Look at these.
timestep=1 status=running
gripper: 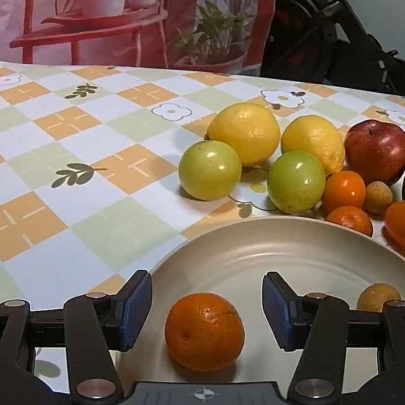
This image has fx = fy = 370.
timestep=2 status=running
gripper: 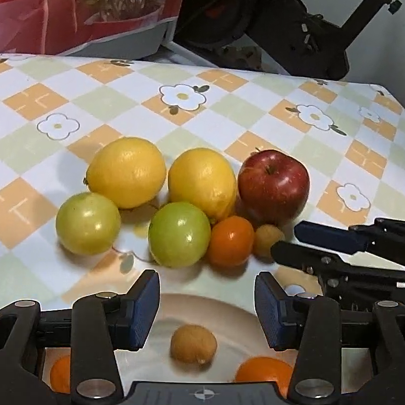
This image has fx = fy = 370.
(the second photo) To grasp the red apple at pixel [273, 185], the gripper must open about six centimetres.
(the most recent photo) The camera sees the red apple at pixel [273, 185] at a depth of twenty-nine centimetres.
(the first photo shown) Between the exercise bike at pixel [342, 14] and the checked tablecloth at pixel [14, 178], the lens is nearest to the checked tablecloth.
